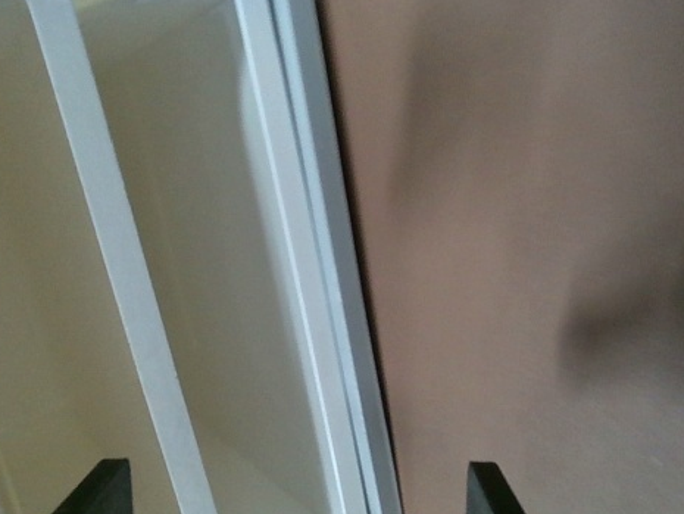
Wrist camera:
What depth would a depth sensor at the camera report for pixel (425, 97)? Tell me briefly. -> Looks like 18.4 cm.
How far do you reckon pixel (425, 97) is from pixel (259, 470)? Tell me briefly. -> About 24.7 cm apart.
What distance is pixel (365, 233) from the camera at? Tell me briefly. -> Roughly 22.9 cm.
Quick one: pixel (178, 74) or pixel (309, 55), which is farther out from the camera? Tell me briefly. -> I'd go with pixel (178, 74).
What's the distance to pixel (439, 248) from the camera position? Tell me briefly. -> The camera is 19.8 cm from pixel (439, 248).
